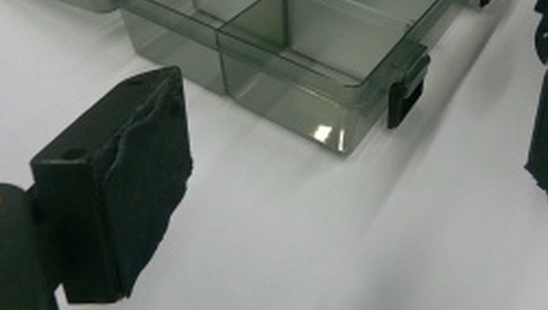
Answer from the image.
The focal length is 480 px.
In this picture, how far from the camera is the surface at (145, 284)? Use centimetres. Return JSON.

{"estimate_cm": 16.9}

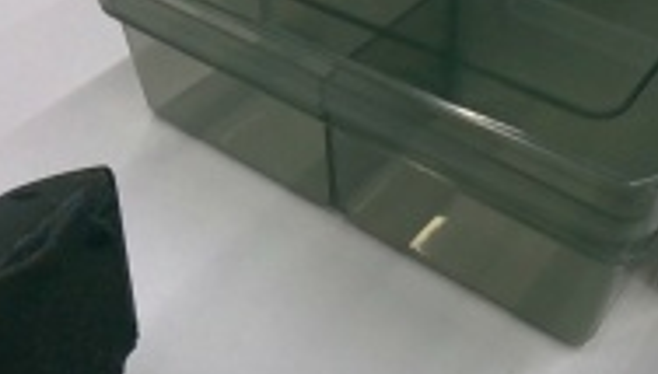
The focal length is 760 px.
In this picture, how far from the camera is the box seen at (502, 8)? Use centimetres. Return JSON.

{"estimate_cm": 16.8}

